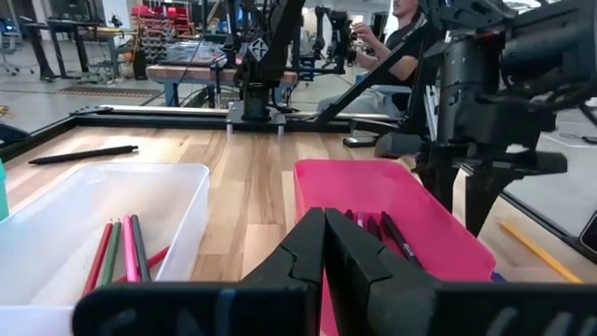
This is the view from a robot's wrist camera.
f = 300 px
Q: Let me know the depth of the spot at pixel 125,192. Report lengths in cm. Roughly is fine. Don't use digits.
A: thirty-three centimetres
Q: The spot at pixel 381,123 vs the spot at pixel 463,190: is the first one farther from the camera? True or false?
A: true
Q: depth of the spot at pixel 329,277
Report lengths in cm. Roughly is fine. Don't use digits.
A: nine centimetres
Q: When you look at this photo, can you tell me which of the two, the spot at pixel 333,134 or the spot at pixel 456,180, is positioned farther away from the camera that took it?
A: the spot at pixel 333,134
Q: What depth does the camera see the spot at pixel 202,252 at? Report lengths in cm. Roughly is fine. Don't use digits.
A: twenty-nine centimetres
